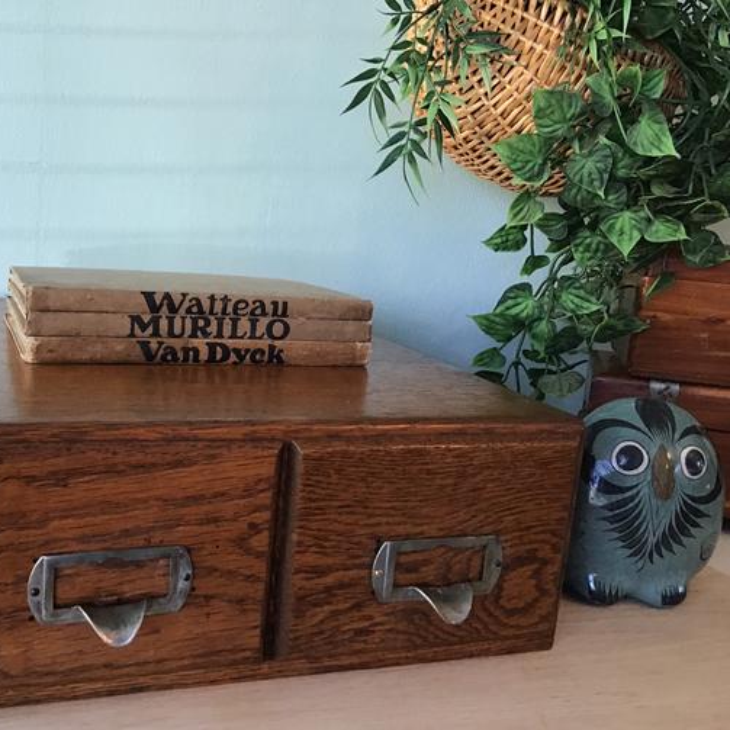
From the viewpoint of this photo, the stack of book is 75.3cm away.
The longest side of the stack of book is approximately 19.6cm.
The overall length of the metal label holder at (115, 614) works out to 7.5cm.
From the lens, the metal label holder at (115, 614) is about 63.9cm away.
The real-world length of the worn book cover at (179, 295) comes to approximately 19.7cm.
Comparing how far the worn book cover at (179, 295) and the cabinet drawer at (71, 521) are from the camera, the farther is the worn book cover.
